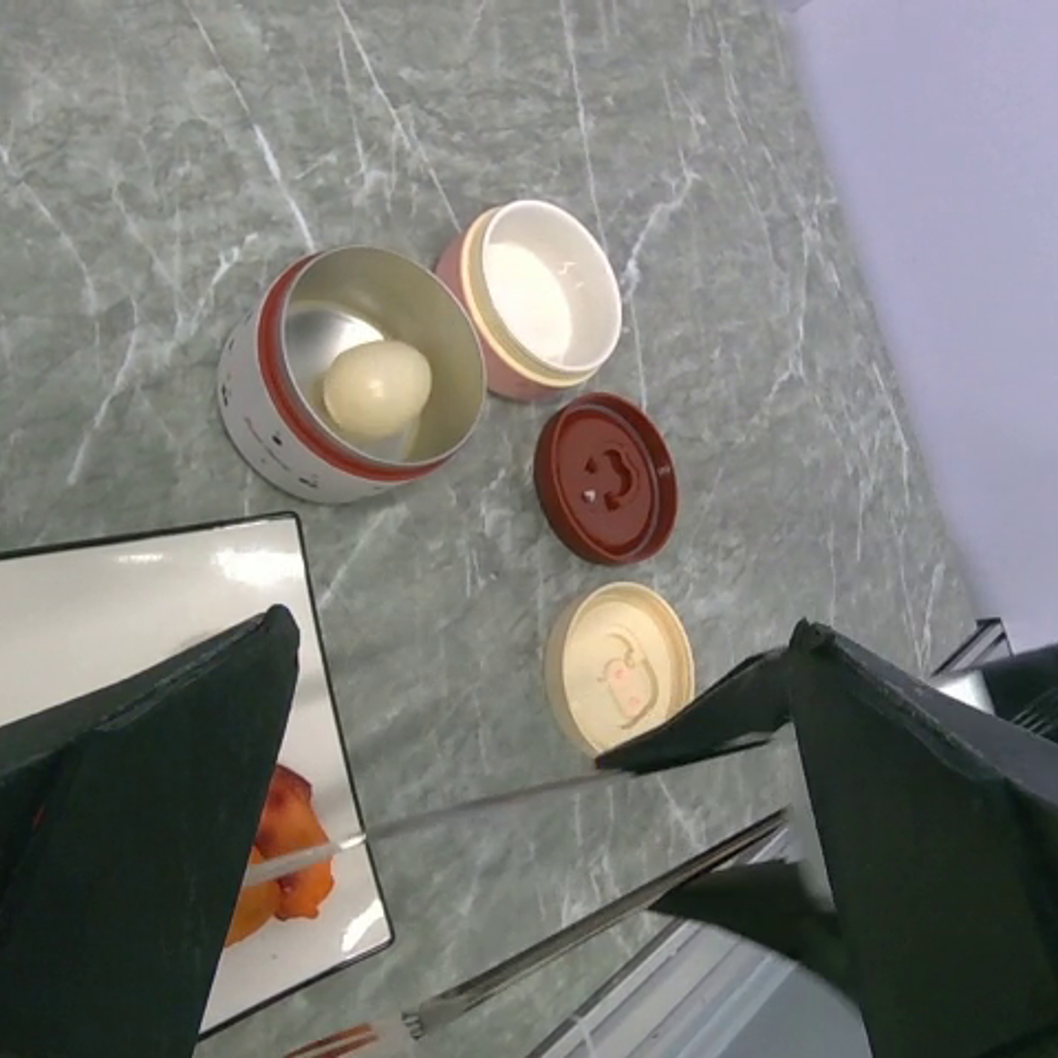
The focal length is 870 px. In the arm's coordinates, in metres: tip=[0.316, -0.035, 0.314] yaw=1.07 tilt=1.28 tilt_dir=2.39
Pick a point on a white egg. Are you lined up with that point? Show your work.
White egg: at (380, 380)
Going straight down, the gripper lands at: (118, 729)
Error right in the picture ≈ 0.079 m
Error up in the picture ≈ 0.172 m
Picture right, in the arm's axes = (cos(yaw), sin(yaw)) = (cos(1.07), sin(1.07)) = (0.480, 0.877)
Picture up, in the arm's axes = (-sin(yaw), cos(yaw)) = (-0.877, 0.480)
Move = error right × picture right + error up × picture up = 0.079 × (0.480, 0.877) + 0.172 × (-0.877, 0.480) = (-0.113, 0.152) m
Goal = tip + move = (0.316, -0.035) + (-0.113, 0.152) = (0.203, 0.117) m
Length of the move = √((-0.113)² + 0.152²) = 0.189 m
Lined up (within 0.02 m)? 0.189 ≥ 0.02, so no
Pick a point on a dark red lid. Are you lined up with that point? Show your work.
Dark red lid: at (605, 472)
Going straight down, the gripper lands at: (118, 729)
Error right in the picture ≈ 0.273 m
Error up in the picture ≈ 0.188 m
Picture right, in the arm's axes = (cos(yaw), sin(yaw)) = (cos(1.07), sin(1.07)) = (0.480, 0.877)
Picture up, in the arm's axes = (-sin(yaw), cos(yaw)) = (-0.877, 0.480)
Move = error right × picture right + error up × picture up = 0.273 × (0.480, 0.877) + 0.188 × (-0.877, 0.480) = (-0.034, 0.330) m
Goal = tip + move = (0.316, -0.035) + (-0.034, 0.330) = (0.282, 0.295) m
Length of the move = √((-0.034)² + 0.330²) = 0.332 m
Lined up (within 0.02 m)? 0.332 ≥ 0.02, so no
